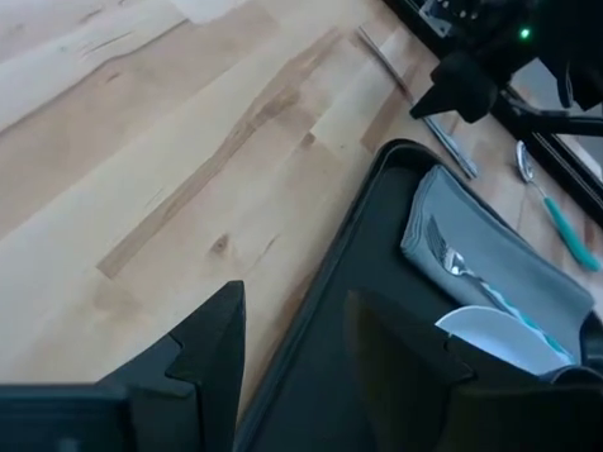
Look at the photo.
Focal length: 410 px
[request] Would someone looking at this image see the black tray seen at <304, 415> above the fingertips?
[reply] no
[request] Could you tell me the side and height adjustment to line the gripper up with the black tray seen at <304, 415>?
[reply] right: 0.7 in; down: 5.7 in
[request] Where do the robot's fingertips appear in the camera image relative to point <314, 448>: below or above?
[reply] above
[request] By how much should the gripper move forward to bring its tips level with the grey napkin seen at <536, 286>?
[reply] 11.4 in
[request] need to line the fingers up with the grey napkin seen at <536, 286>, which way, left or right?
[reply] right
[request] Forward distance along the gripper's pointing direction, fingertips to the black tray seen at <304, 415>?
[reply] 4.2 in
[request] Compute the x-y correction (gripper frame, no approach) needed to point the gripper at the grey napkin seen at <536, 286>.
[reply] right: 11.1 in; down: 5.9 in
